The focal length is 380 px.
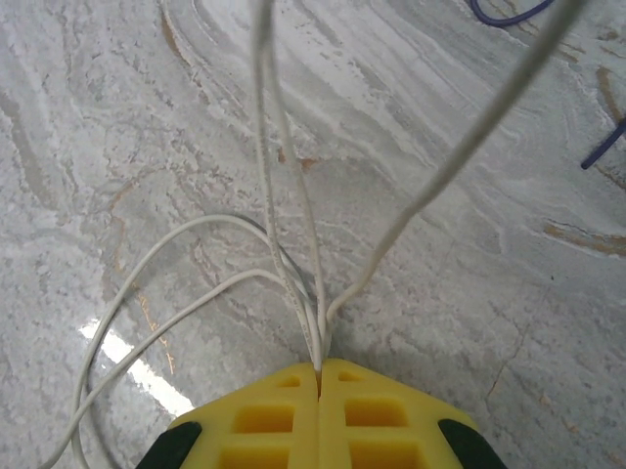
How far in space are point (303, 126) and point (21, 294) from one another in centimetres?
9.4

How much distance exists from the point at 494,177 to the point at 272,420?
3.22 inches

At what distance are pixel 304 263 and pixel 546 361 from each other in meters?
0.06

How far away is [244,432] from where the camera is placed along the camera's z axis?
71 mm

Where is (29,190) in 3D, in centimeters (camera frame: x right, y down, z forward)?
(-8.6, -1.4, 11.4)

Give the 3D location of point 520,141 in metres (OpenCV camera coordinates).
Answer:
(0.057, -0.026, 0.104)

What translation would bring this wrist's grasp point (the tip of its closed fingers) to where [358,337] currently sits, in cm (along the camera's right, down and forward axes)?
(1.0, -0.9, 0.3)

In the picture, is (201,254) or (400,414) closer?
(400,414)

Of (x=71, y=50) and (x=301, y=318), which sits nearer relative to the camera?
(x=301, y=318)

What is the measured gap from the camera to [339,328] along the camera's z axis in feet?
0.32

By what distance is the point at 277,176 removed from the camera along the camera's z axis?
4.24 inches

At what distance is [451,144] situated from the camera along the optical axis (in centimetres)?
10.5

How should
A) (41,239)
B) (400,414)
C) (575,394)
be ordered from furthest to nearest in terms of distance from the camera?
(41,239) → (575,394) → (400,414)

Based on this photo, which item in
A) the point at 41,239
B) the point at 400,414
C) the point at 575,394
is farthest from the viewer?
the point at 41,239

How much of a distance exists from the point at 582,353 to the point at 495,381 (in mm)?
22

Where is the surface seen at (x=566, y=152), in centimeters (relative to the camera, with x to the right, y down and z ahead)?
(6.8, -2.2, 10.2)

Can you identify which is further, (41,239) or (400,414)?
(41,239)

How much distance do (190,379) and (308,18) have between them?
0.364 ft

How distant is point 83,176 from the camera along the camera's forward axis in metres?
0.11

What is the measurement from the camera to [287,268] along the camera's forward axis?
0.334ft

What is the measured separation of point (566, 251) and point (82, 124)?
0.469 feet

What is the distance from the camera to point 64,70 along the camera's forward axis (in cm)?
12.2

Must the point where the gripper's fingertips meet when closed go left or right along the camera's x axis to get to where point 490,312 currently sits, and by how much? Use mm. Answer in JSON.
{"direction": "right", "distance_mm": 43}

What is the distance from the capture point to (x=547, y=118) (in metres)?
0.10

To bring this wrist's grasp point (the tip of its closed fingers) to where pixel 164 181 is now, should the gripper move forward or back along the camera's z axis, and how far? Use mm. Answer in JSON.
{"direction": "forward", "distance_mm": 17}

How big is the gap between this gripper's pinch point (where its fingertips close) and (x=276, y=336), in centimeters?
1.5

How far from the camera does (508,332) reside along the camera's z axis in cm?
9.4
